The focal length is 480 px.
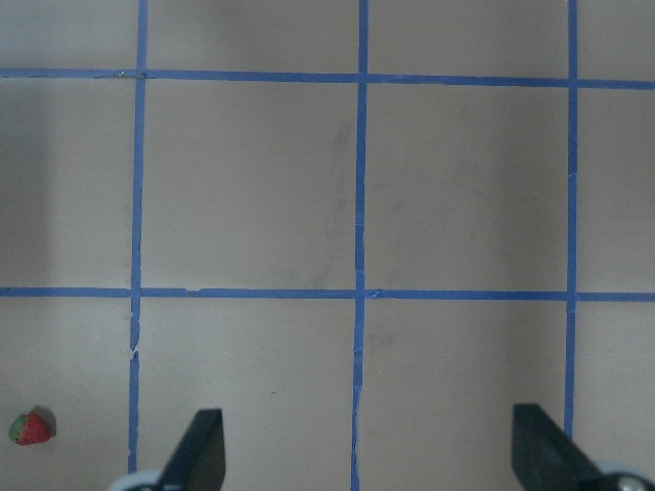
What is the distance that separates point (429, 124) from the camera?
0.53 metres

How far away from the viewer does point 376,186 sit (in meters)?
0.52

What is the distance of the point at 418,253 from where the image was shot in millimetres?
525

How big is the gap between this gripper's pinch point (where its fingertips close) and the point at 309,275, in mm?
364

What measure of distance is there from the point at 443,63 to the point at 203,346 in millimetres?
408

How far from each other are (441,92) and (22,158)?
462mm

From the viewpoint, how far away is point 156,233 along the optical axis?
516mm

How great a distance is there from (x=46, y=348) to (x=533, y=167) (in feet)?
1.87

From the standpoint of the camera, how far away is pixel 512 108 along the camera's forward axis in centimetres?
52.7

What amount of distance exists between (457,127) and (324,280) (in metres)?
0.23

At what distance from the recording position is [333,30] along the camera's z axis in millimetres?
521

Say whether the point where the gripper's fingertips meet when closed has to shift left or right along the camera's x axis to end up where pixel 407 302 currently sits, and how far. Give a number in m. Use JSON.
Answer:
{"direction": "right", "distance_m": 0.075}

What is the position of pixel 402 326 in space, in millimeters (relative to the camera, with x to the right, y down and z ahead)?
(81, 88, 525)

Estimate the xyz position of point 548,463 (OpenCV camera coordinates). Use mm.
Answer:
(56, 56, 121)

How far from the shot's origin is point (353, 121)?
0.52 m

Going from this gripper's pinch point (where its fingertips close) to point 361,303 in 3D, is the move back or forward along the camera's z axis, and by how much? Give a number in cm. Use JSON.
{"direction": "forward", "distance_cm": 36.3}

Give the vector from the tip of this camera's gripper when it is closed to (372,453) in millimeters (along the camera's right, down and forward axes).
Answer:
(35, 171, 364)

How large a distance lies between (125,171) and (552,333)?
503 mm

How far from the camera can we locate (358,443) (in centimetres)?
52.4

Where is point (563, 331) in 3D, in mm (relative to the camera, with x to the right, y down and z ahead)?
(262, 95, 530)

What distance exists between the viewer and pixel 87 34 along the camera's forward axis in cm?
51.3

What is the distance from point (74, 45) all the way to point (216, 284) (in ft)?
0.99
